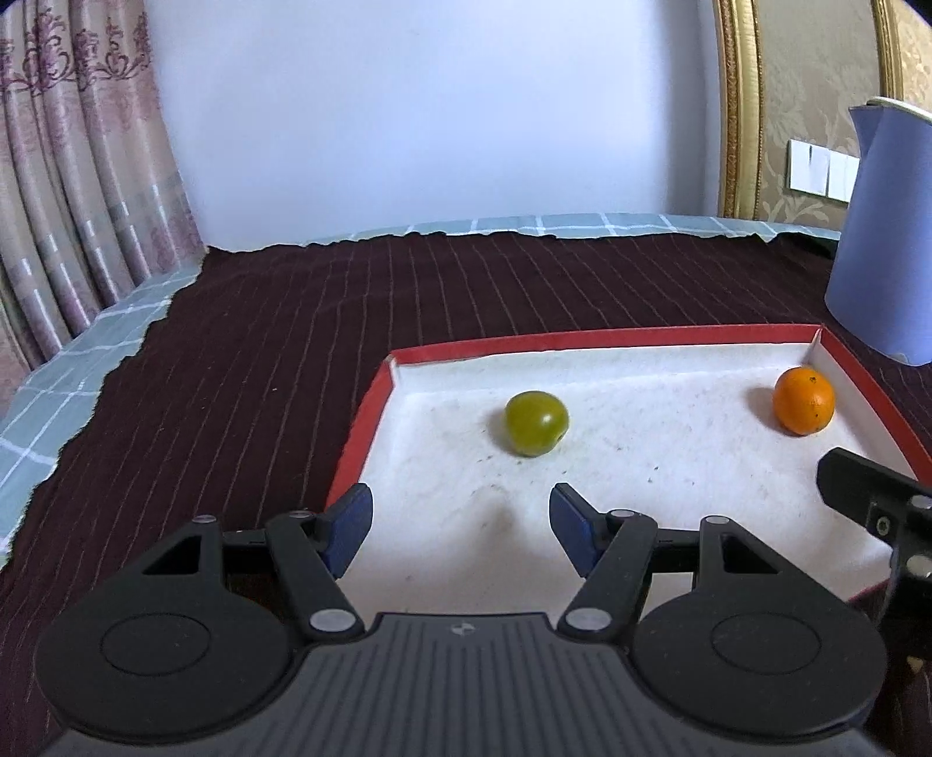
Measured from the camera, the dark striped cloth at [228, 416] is 29.3cm away.
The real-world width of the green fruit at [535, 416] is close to 3.3cm.
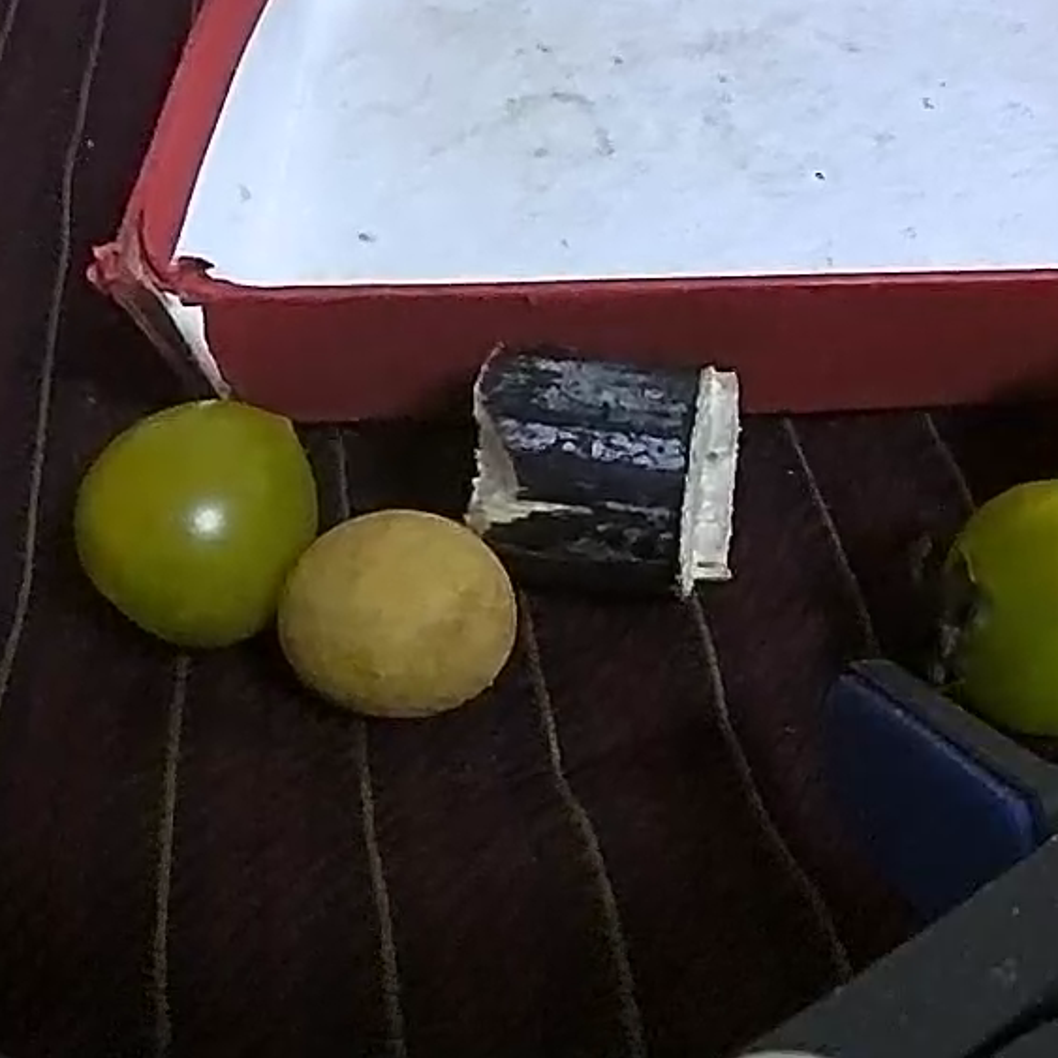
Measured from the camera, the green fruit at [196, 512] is 18.2cm away.
